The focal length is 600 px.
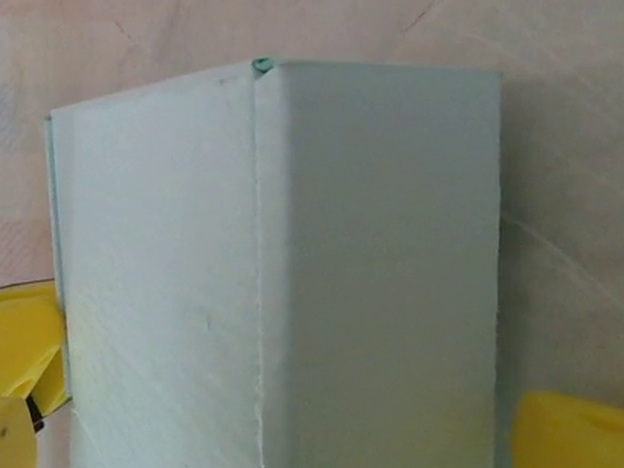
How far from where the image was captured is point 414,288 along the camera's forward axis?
87 millimetres

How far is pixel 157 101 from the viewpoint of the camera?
10.4 cm

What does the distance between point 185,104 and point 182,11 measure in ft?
0.387

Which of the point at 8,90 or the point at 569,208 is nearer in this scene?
the point at 569,208

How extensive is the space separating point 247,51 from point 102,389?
0.103 m

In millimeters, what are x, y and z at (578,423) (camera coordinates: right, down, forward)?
(35, 25, 82)

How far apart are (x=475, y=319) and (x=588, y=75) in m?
0.041

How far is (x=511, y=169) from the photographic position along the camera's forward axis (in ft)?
0.348

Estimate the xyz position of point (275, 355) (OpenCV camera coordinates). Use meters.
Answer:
(-0.005, 0.016, 0.078)

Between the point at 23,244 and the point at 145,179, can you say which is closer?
the point at 145,179

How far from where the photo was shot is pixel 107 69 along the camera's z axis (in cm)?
25.8

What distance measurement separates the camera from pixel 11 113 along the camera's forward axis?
43.3cm

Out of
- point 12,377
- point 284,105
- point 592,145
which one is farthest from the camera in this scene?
point 12,377

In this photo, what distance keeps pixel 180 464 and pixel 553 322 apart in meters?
0.070

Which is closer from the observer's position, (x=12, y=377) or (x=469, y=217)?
(x=469, y=217)

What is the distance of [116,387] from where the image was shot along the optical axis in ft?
0.488

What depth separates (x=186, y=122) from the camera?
9.4 cm

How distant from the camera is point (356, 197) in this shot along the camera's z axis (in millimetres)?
80

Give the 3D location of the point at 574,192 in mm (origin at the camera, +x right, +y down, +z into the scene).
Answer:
(41, -7, 98)

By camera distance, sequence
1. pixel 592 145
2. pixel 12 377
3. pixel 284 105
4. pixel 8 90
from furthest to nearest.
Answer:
pixel 8 90
pixel 12 377
pixel 592 145
pixel 284 105

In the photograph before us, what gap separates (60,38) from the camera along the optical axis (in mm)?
313

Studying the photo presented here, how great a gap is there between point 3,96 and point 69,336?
330mm

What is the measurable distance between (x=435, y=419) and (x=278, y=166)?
4.6 cm
